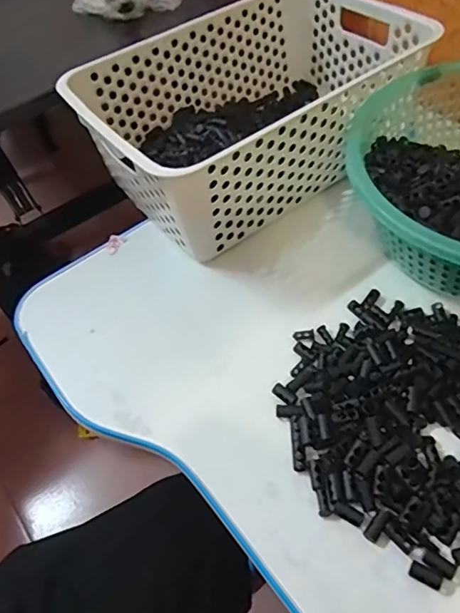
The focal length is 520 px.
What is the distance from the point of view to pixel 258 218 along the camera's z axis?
45.4 cm

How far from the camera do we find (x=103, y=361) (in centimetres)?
40.8

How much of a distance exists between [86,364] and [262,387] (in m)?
0.140

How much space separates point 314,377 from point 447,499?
0.113 metres

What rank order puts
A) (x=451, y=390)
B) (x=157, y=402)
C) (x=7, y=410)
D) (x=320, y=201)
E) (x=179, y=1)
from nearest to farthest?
(x=451, y=390)
(x=157, y=402)
(x=320, y=201)
(x=179, y=1)
(x=7, y=410)

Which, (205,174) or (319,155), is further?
(319,155)

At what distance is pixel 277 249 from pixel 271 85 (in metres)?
0.262

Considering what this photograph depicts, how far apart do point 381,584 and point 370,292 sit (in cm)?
20.6

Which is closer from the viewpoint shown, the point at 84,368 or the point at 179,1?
the point at 84,368

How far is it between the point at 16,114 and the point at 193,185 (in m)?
0.197

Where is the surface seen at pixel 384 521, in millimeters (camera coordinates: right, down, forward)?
(92, 128, 311)

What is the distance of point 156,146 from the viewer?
50.3 cm

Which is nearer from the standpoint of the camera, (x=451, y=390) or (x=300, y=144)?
(x=451, y=390)

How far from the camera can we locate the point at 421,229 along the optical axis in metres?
0.341

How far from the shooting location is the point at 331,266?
441 millimetres

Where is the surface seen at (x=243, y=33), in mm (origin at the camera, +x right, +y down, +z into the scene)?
(15, -302, 555)

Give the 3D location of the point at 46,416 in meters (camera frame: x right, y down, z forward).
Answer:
(-0.374, 0.224, 1.078)

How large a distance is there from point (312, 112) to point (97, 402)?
278 millimetres

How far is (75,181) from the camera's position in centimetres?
157.3

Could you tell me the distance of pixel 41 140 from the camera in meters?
1.456

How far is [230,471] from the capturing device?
0.345m

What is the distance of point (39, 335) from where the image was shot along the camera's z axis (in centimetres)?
43.5

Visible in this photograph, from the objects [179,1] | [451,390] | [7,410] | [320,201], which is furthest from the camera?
[7,410]
